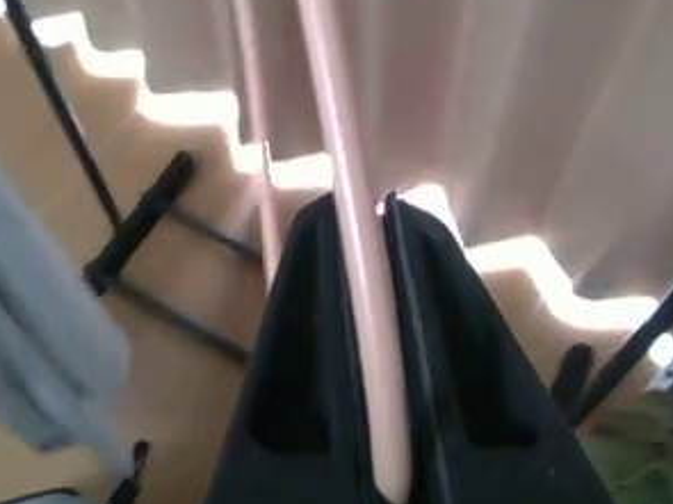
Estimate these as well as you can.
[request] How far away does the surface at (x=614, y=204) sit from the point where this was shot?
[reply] ~98.7 centimeters
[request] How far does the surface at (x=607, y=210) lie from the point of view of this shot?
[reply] ~100.1 centimeters
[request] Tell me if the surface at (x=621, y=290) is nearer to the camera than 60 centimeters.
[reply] no
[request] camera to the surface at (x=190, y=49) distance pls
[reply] ~123.2 centimeters
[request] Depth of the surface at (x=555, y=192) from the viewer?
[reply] ~106.3 centimeters
